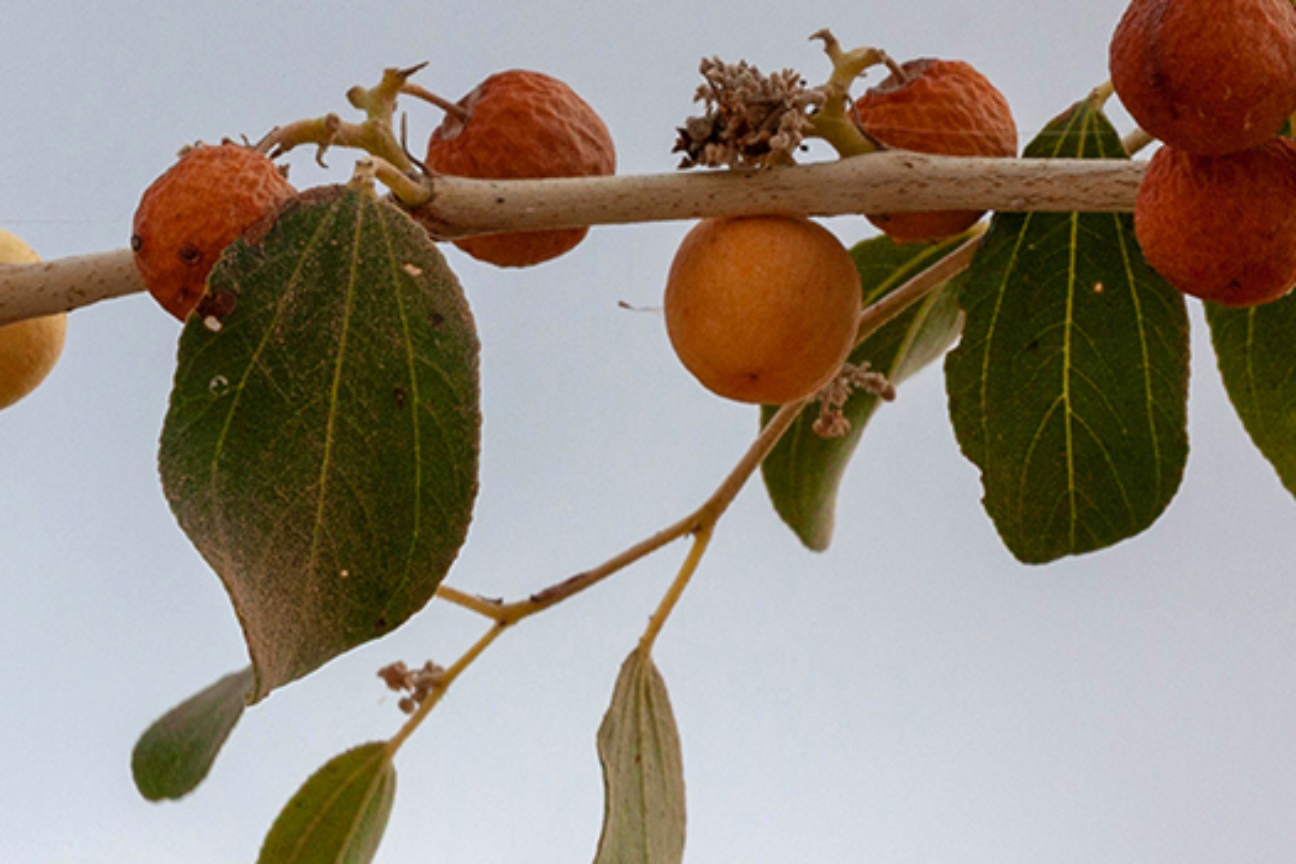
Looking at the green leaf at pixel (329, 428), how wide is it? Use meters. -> The green leaf at pixel (329, 428) has a width of 0.023 meters.
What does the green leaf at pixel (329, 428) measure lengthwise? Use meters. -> Tip to tip, the green leaf at pixel (329, 428) measures about 0.036 meters.
